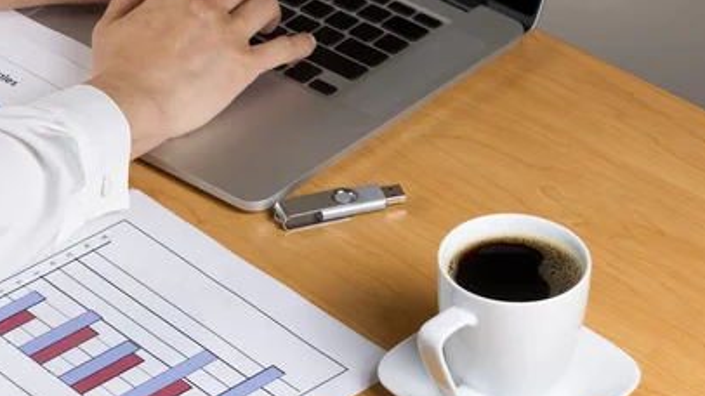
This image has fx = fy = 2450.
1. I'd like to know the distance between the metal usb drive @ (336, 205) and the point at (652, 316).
0.17 m
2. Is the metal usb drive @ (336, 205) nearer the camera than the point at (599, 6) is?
Yes
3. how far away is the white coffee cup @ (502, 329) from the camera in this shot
1.14 m
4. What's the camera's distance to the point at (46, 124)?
1.27 m
